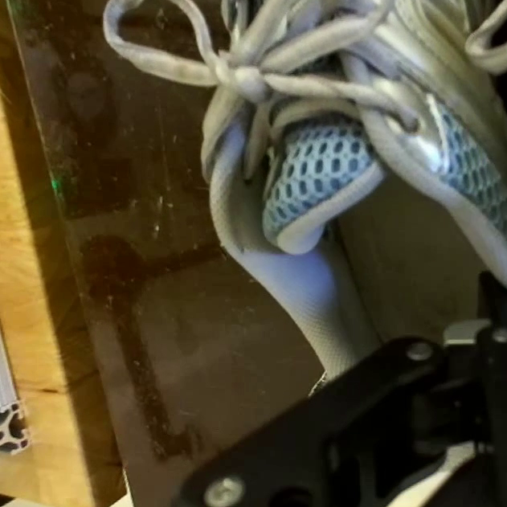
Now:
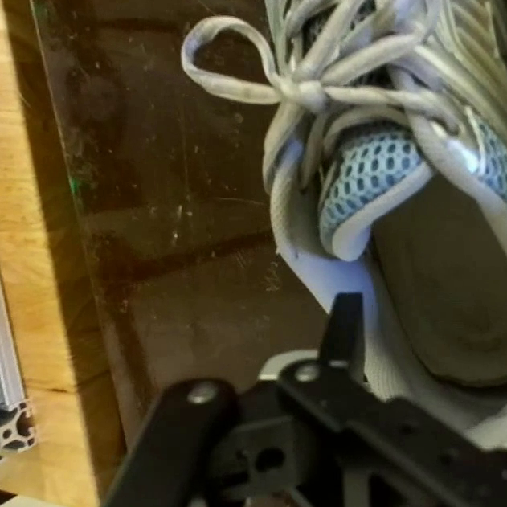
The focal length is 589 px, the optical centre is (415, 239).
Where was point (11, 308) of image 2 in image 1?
[0, 309]
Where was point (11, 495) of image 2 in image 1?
[9, 498]
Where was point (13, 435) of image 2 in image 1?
[5, 437]
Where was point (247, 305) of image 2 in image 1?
[231, 298]
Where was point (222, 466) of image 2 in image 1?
on the gripper
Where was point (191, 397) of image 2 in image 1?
on the gripper
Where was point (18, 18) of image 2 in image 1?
out of view
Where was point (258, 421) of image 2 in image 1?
on the gripper
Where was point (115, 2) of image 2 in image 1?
out of view
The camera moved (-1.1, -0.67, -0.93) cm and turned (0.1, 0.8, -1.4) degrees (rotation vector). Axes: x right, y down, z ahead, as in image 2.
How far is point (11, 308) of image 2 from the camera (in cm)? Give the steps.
Match in image 1: (0, 309)
Lens distortion: small
With the camera's turn undone = (0, 309) rotated by (-0.1, -0.8, 1.4) degrees = (-14, 300)
Disparity in x = -14 - 11 = -25 px
Pixels from centre = -14 - 415 = -429 px
Depth = (focal length · move right - pixels from centre · move ahead) / disparity = (589 · (-1.1) - (-429) · (-0.93)) / (-25) = (-647.9 - 398.97) / (-25) = -1046.87 / (-25) = 41.9 cm
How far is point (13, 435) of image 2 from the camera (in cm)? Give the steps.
Match in image 1: (5, 437)
Lens distortion: small
With the camera's turn undone = (5, 437) rotated by (-0.1, -0.8, 1.4) degrees = (-12, 430)
Disparity in x = -12 - 13 = -25 px
Pixels from centre = -12 - 415 = -427 px
Depth = (focal length · move right - pixels from centre · move ahead) / disparity = (589 · (-1.1) - (-427) · (-0.93)) / (-25) = (-647.9 - 397.11) / (-25) = -1045.01 / (-25) = 41.8 cm
